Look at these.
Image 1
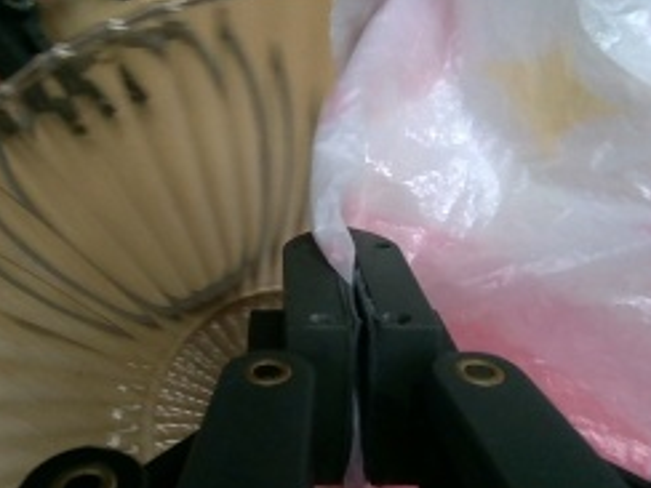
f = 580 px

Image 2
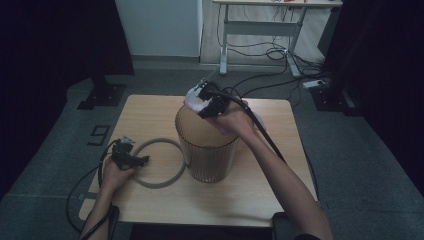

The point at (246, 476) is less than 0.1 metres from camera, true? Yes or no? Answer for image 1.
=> yes
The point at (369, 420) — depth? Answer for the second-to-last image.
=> approx. 0.079 metres
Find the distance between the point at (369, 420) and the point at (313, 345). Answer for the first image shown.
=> approx. 0.013 metres
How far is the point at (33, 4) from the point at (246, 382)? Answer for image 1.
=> approx. 0.348 metres
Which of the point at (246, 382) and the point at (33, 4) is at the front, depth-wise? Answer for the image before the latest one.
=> the point at (246, 382)
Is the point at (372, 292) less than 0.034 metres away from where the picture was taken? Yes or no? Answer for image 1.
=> no
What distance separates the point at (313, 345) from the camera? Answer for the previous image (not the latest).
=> approx. 0.078 metres
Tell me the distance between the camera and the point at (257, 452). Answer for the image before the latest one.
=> approx. 0.057 metres
